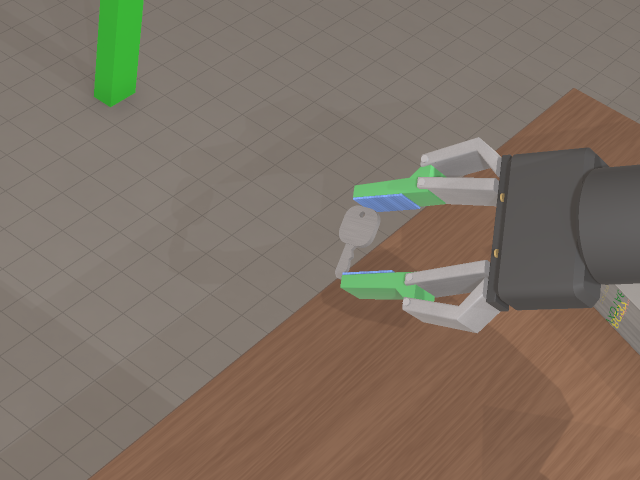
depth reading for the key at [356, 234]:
3.1 ft
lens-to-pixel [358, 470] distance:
3.5 ft
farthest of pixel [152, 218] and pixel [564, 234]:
pixel [152, 218]
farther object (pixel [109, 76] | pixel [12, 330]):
pixel [109, 76]
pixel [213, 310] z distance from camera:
6.6 ft
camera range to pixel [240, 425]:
3.6 ft
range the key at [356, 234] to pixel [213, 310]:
3.6 ft
